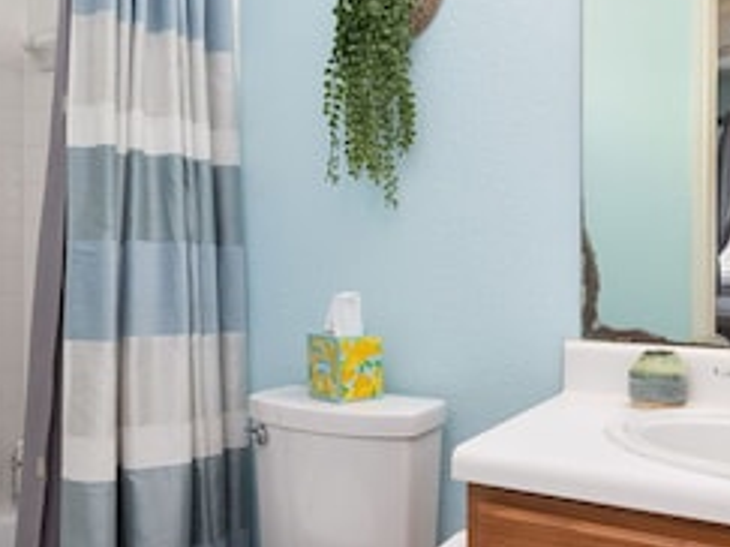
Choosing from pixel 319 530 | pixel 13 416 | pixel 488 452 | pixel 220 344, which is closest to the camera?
pixel 488 452

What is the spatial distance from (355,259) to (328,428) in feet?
1.46

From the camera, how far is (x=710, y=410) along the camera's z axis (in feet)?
4.78

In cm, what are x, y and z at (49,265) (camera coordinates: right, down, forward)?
(-68, -2, 171)

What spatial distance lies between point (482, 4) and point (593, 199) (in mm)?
480

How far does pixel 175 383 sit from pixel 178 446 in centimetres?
14

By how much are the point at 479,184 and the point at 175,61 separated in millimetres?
727

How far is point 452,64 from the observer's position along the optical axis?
1758 millimetres

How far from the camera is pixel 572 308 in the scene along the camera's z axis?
5.42 ft

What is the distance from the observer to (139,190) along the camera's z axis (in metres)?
1.71

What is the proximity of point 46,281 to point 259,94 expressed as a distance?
2.28 feet

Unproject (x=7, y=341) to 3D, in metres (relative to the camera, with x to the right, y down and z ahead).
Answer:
(-1.08, 0.20, 2.39)

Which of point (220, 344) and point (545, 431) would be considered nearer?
point (545, 431)

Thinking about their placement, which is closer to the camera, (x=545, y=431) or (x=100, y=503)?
(x=545, y=431)

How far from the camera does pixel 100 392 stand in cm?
164

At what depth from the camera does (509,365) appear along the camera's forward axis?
1.71m

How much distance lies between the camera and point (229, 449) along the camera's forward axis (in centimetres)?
195

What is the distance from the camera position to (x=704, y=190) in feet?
5.07

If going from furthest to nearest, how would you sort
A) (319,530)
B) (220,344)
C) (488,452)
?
(220,344), (319,530), (488,452)

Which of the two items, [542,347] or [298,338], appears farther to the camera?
[298,338]

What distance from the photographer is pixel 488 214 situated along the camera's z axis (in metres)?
1.73

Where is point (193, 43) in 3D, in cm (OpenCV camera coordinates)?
(-41, -54, 187)

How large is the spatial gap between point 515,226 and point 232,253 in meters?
0.68
